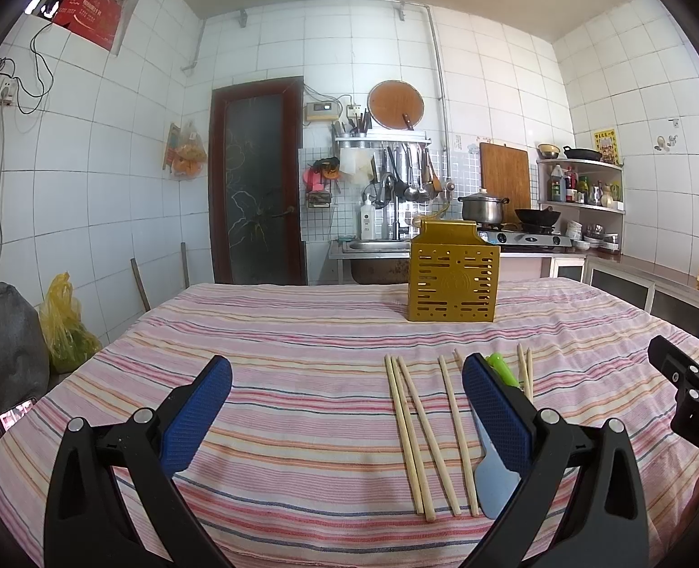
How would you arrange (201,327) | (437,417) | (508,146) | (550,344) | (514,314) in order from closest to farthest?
(437,417), (550,344), (201,327), (514,314), (508,146)

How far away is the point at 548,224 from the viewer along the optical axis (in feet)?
4.417

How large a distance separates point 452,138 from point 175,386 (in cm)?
194.6

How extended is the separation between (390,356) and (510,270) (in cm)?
124.7

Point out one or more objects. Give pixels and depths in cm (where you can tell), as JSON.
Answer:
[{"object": "holder", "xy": [453, 281], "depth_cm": 43.1}, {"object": "chopsticks", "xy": [429, 435], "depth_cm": 20.2}, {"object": "table", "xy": [299, 426], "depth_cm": 21.9}, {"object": "yellow bag", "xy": [64, 326]}]

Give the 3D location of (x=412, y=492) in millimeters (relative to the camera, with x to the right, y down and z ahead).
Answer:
(43, 141, 147)

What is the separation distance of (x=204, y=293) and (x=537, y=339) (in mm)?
651

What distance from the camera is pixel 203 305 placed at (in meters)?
0.499

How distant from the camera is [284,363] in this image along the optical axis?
1.068ft

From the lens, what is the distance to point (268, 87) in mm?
1477

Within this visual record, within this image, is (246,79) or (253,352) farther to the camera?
(246,79)

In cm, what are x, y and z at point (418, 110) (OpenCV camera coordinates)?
(45.6, -113.0, 153.9)

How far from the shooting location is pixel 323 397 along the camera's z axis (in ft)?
0.862

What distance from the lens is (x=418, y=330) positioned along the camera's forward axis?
0.407 m

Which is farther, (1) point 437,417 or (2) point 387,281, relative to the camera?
(2) point 387,281

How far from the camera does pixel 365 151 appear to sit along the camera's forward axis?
1511mm

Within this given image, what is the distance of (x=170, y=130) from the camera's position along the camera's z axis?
137.6 cm

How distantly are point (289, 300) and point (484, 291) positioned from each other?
367mm
